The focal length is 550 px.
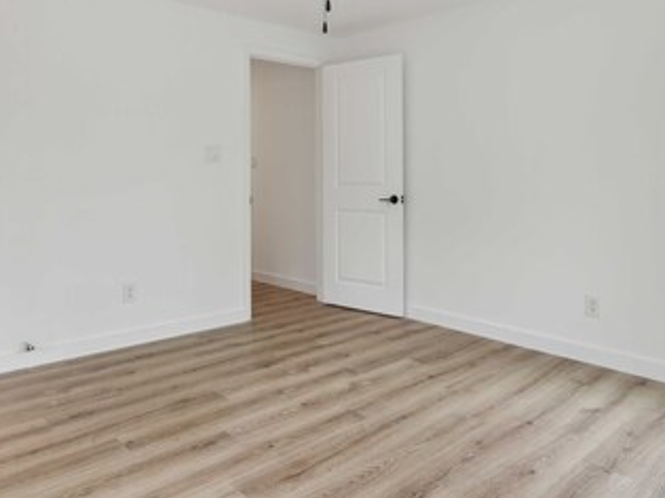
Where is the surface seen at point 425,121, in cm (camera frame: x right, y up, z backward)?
(70, 99, -415)

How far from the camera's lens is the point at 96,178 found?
135 inches

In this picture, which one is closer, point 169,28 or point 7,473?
point 7,473

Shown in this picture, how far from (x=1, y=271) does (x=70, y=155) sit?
2.55ft

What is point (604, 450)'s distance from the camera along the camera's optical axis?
96.8 inches

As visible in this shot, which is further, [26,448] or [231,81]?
[231,81]

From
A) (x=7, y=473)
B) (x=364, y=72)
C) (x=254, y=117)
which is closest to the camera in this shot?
(x=7, y=473)

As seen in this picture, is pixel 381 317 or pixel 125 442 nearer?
pixel 125 442

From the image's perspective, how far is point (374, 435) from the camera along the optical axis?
2.54m

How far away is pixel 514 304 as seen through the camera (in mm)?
3810

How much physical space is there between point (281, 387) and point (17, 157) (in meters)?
2.00

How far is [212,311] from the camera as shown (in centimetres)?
412

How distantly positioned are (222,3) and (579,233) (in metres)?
2.80

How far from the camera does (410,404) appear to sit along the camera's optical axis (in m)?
2.87

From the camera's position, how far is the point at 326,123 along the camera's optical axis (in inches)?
183

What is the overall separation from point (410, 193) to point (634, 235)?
1.61 metres

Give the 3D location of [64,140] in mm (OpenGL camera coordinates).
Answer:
(-1647, 676, -3269)

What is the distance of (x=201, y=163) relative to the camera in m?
3.94

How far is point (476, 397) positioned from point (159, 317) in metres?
2.13

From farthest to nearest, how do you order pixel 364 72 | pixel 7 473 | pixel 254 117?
1. pixel 254 117
2. pixel 364 72
3. pixel 7 473

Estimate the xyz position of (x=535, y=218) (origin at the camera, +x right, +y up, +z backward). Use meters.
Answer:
(1.31, 0.22, -3.63)

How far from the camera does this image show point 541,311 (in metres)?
3.68

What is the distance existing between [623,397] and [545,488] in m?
1.09
